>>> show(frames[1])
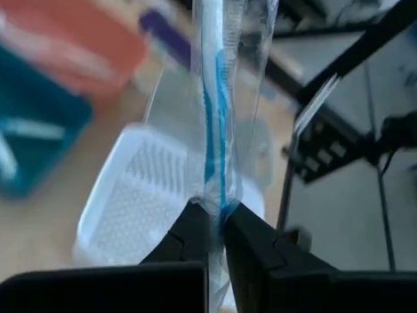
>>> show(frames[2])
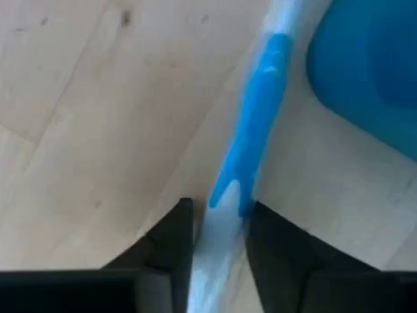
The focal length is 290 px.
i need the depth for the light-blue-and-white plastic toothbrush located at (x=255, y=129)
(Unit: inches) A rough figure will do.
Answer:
3in
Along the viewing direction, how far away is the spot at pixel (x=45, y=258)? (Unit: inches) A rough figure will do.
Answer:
4in
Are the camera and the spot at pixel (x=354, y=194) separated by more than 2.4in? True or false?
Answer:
true
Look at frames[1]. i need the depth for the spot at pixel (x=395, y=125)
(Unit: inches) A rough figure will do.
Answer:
29in
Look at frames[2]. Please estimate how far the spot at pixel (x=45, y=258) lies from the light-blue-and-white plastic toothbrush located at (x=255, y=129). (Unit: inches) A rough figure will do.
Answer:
3in
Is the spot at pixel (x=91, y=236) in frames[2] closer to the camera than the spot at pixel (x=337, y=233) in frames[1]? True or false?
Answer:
true
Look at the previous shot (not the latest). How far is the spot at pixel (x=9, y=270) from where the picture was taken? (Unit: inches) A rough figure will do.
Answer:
10in
